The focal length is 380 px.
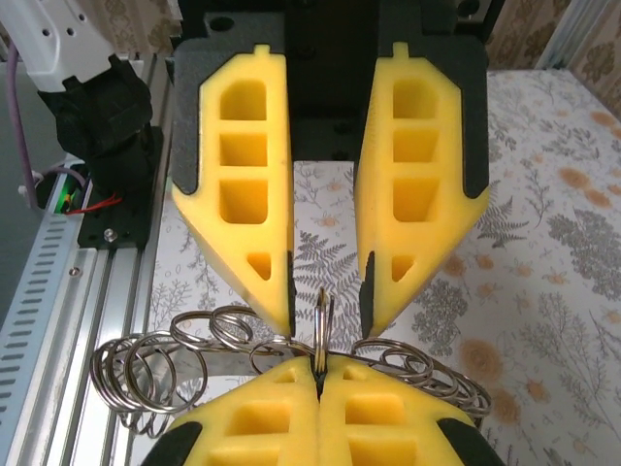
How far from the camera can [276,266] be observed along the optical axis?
81mm

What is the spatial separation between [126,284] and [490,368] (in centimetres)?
36.5

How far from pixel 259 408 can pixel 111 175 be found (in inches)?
16.18

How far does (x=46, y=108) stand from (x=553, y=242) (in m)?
0.71

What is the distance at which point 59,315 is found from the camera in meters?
0.36

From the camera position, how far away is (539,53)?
2.519 feet

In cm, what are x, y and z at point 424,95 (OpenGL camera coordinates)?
(2.6, 3.3, -9.0)

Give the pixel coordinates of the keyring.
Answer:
[321, 313]

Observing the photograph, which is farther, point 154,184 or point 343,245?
point 154,184

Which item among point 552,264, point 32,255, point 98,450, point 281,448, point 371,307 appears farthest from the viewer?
point 552,264

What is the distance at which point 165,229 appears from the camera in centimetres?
42.7

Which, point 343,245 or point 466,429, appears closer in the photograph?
point 466,429

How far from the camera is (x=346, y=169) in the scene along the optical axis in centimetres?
50.4

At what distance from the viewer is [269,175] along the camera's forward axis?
3.30 inches

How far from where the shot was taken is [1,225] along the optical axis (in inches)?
16.47

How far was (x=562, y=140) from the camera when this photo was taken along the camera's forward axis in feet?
1.88

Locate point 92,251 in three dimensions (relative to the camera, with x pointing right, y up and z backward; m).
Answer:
(-0.237, -0.021, -0.404)

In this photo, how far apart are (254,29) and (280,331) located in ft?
0.24
